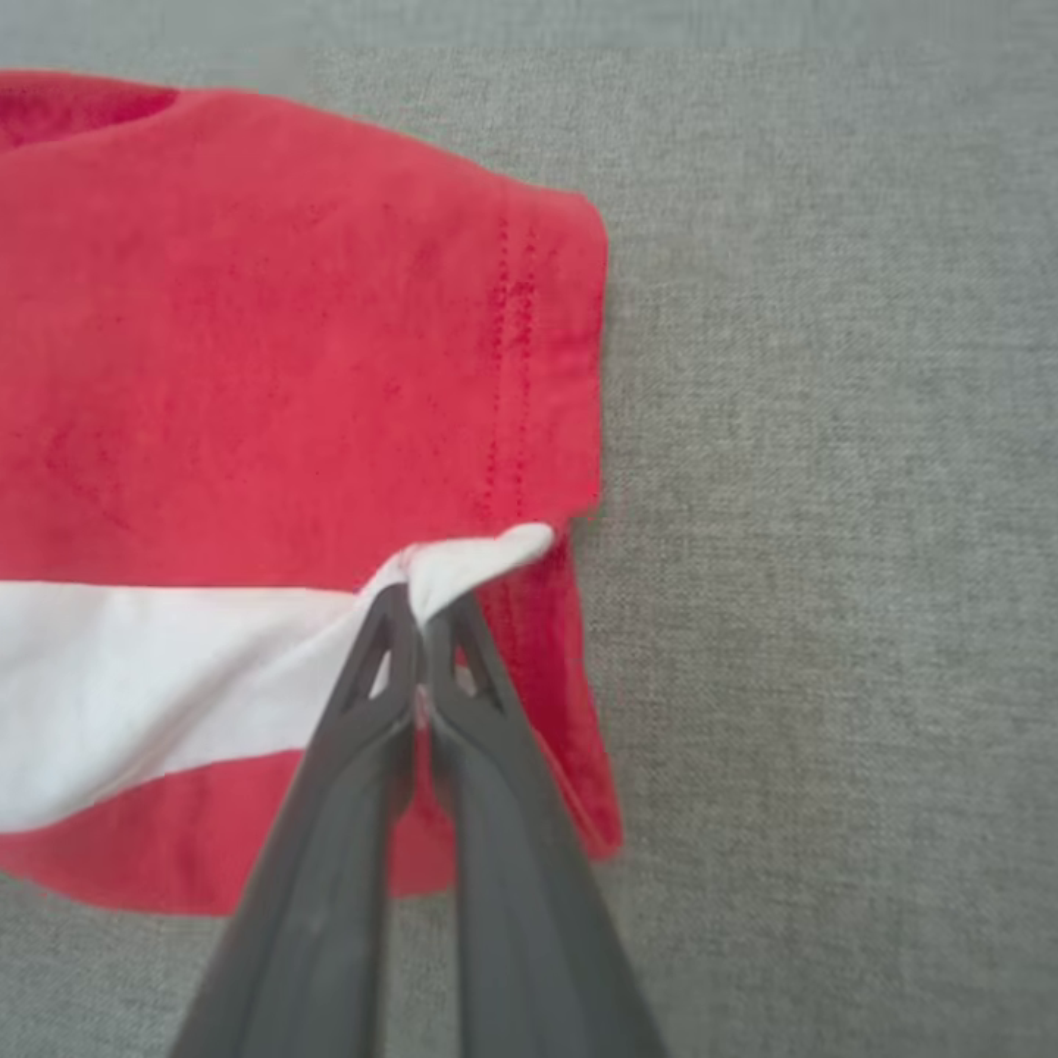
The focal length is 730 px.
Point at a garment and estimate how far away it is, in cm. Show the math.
Location: (52, 369)
Edge pixels: (33, 877), (117, 83)
Size in pixels = sqrt((117 - 33)^2 + (877 - 83)^2) = 798 px
True size ≈ 14.6 cm
Depth = focal length * true size / size in pixels = 730 * 14.6 / 798 = 13.4 cm
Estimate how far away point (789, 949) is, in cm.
10.6
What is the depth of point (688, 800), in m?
0.115
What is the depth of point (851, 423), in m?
0.126
